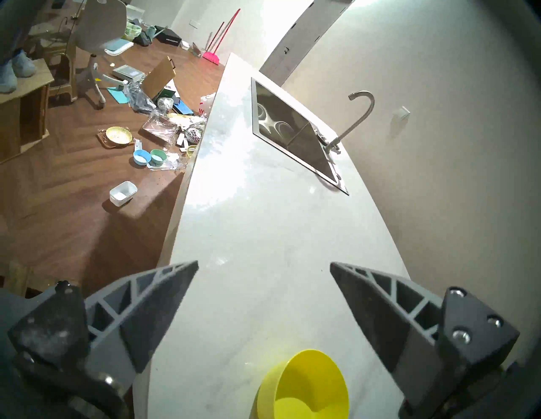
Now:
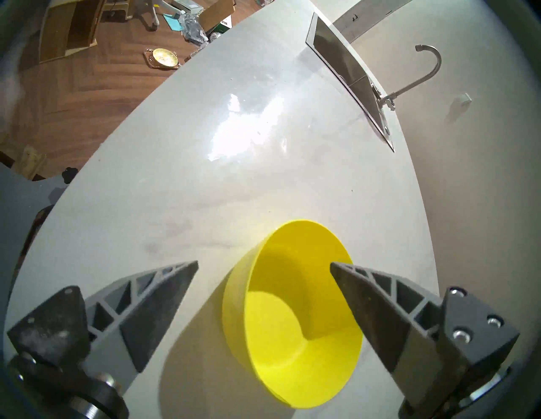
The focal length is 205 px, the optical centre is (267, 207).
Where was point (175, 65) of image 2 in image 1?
[130, 141]
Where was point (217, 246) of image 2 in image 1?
[243, 384]
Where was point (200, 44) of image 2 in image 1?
[150, 112]
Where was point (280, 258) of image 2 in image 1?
[284, 372]
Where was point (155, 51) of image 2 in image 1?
[107, 130]
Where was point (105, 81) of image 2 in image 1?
[65, 173]
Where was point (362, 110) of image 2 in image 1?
[313, 173]
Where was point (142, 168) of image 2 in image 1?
[182, 360]
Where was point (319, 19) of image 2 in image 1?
[257, 84]
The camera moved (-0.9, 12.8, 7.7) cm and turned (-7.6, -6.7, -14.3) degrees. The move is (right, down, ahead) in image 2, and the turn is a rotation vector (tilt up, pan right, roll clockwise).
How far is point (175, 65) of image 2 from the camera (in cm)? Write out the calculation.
Match in image 1: (130, 141)
Lens distortion: too large to triangulate
Depth by eye ≈ 129.1 cm
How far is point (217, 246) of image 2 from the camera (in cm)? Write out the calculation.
Match in image 1: (243, 384)
Lens distortion: too large to triangulate
Depth by eye ≈ 14.8 cm
